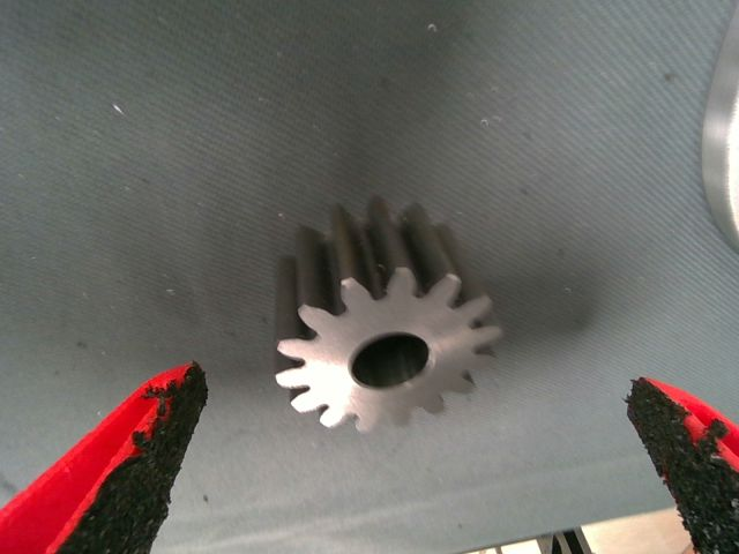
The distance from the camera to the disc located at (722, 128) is 8.5 cm.
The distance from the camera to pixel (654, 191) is 9.8 cm.
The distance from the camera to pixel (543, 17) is 7.3 cm.
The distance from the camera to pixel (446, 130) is 8.2 cm.
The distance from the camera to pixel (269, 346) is 10.8 cm.
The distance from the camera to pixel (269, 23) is 6.7 cm.
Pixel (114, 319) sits 9.5 cm from the camera.
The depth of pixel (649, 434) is 9.1 cm.
